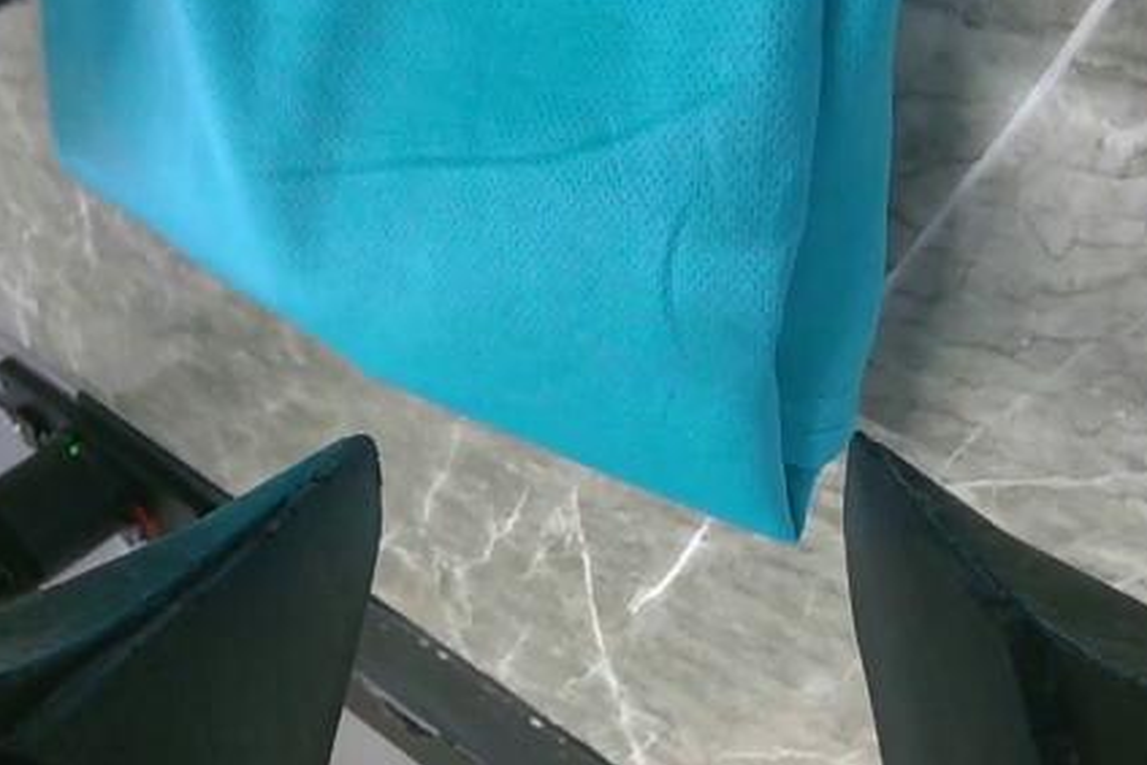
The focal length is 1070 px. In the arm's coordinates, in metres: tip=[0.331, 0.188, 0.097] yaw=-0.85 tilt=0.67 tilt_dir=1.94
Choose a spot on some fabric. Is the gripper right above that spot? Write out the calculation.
Fabric: at (470, 1)
Spot straight below the gripper: (757, 325)
Error right in the picture ~ -0.065 m
Error up in the picture ~ 0.038 m
Picture right, in the arm's axes = (cos(yaw), sin(yaw)) = (cos(-0.85), sin(-0.85)) = (0.660, -0.751)
Picture up, in the arm's axes = (-sin(yaw), cos(yaw)) = (0.751, 0.660)
Move = error right * picture right + error up * picture up = -0.065 * (0.660, -0.751) + 0.038 * (0.751, 0.660) = (-0.014, 0.074) m
New position = tip + move = (0.331, 0.188) + (-0.014, 0.074) = (0.317, 0.262) m
Length of the move = sqrt((-0.014)**2 + 0.074**2) = 0.075 m
Lined up (within 0.02 m)? 0.075 >= 0.02, so no
